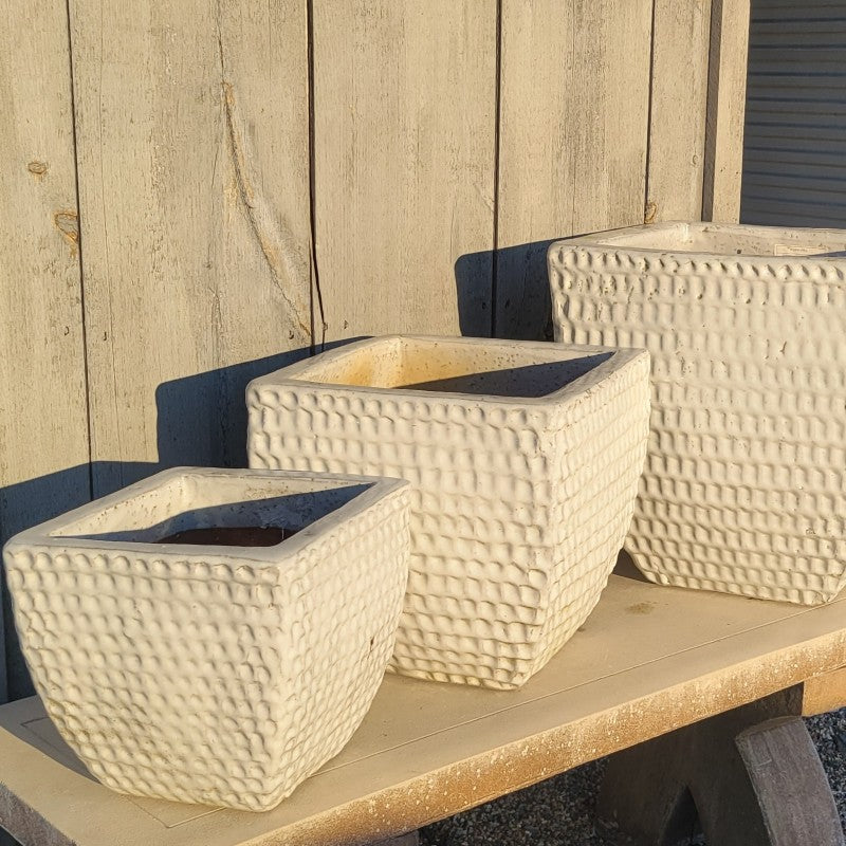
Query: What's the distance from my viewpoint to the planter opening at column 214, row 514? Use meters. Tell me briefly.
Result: 1.58 m.
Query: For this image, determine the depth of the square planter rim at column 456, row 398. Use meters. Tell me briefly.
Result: Approximately 1.61 m.
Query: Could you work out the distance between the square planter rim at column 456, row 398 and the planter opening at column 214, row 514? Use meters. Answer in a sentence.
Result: I'd say 0.22 m.
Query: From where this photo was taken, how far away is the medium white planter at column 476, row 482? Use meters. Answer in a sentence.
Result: That's 1.62 m.
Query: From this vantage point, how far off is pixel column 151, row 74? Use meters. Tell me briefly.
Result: About 1.70 m.
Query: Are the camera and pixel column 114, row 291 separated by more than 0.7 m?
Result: Yes.
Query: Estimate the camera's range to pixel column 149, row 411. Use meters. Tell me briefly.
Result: About 1.76 m from the camera.
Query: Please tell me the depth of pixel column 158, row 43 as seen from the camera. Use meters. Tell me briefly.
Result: Approximately 1.70 m.
